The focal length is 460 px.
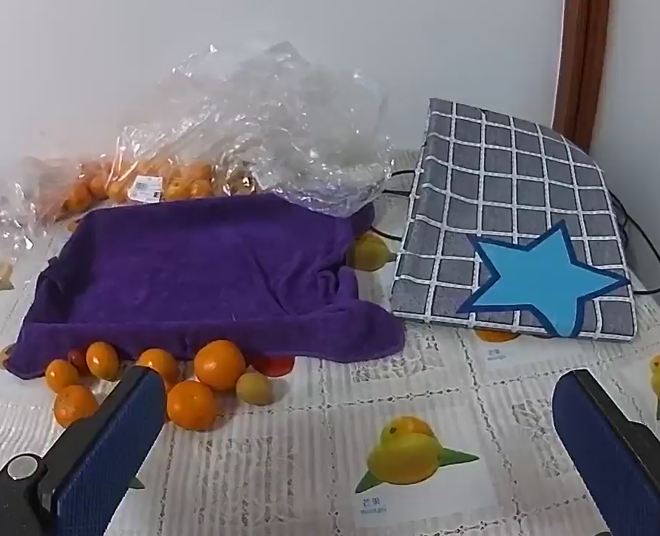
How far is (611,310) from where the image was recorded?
1.176 feet

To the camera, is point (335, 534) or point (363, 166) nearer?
point (335, 534)

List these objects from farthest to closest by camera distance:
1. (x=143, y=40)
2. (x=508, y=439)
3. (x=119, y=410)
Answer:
1. (x=143, y=40)
2. (x=508, y=439)
3. (x=119, y=410)

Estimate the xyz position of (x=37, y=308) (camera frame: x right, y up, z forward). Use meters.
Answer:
(-0.306, -0.046, 0.403)

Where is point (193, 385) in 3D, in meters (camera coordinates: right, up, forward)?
(-0.107, -0.092, 0.337)

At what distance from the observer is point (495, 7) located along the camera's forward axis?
560 millimetres

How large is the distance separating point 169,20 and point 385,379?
55.9 centimetres

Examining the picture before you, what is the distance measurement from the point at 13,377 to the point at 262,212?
0.343m

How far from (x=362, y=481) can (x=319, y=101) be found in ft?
1.368

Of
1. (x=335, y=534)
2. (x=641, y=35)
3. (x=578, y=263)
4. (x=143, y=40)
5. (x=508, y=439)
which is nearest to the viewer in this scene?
(x=335, y=534)

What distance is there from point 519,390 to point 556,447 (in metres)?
0.062

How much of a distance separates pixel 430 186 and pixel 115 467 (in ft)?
1.493

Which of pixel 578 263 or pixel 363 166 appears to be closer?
pixel 578 263

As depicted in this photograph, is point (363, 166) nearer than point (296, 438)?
No

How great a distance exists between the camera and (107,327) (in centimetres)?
37.8

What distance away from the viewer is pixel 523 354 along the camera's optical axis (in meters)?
0.367

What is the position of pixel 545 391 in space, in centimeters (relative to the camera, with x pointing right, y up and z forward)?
(17.5, -10.4, 33.5)

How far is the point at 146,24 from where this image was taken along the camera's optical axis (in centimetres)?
55.7

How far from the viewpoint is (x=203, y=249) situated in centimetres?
51.3

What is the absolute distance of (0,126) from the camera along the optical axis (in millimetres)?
625

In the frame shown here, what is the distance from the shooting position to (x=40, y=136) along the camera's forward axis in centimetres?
64.8

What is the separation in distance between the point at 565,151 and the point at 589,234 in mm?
144

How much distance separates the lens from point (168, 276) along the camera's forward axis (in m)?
0.479
